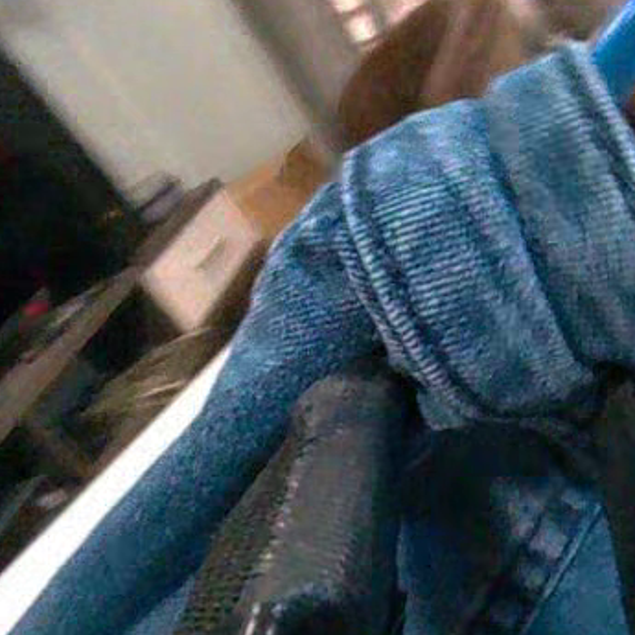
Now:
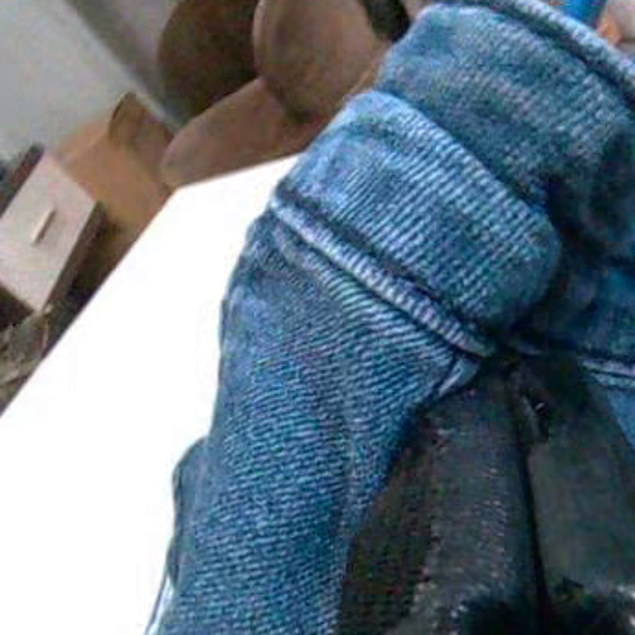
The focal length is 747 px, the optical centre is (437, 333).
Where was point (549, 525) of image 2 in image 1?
on the gripper
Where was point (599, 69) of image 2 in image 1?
moved
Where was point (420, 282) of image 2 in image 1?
moved
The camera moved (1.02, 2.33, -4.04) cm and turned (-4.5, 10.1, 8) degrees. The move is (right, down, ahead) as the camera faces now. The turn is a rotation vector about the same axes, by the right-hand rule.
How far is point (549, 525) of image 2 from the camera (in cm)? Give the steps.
In image 1: it moves with the camera, so can't triangulate
Depth ≈ 6.3 cm
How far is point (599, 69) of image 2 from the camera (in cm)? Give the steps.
In image 1: it moved, so can't triangulate
Depth ≈ 8.3 cm
